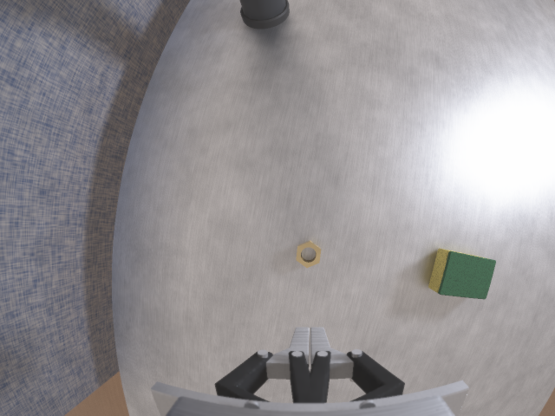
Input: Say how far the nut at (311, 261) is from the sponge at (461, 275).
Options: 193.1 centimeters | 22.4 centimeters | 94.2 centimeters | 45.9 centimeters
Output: 22.4 centimeters
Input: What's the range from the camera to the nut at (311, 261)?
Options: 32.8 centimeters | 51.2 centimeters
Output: 32.8 centimeters
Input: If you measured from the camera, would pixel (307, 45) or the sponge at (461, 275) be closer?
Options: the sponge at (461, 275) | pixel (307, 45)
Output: the sponge at (461, 275)
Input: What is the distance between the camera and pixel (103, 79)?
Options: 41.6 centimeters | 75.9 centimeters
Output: 41.6 centimeters
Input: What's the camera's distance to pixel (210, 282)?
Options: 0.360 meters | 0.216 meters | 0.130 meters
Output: 0.360 meters
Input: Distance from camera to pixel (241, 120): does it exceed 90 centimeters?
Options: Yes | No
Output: No
